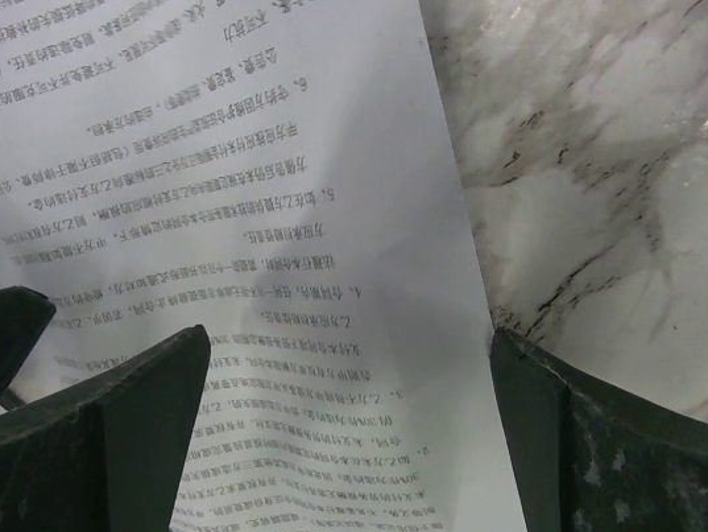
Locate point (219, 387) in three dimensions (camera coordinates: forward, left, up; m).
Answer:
(0.193, 0.050, -0.045)

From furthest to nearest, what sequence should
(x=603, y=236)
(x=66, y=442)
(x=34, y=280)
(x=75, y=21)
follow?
(x=34, y=280)
(x=75, y=21)
(x=603, y=236)
(x=66, y=442)

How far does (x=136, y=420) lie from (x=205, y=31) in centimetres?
10.8

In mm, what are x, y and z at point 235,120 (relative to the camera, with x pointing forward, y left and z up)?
(155, 35, 43)

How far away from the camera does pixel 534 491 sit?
112mm

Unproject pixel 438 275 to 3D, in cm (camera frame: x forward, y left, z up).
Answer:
(15.0, -2.5, -0.3)

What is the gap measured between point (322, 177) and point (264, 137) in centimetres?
2.1

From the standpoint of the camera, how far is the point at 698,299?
0.128 m

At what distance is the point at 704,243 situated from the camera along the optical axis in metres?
0.124

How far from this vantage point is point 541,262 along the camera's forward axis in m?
0.138

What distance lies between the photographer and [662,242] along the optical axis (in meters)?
0.127

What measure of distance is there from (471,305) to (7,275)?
18.6 centimetres

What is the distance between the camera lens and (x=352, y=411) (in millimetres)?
176

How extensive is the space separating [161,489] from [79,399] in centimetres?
3.4

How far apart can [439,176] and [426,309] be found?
4.0 cm

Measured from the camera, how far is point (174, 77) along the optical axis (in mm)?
157

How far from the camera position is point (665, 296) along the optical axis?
0.428 feet

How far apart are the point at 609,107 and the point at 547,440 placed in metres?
0.078

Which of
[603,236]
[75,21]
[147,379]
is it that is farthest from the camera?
[75,21]

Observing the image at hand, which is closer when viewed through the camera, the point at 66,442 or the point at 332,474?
the point at 66,442

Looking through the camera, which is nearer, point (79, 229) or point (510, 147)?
point (510, 147)

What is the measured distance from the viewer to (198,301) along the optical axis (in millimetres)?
182
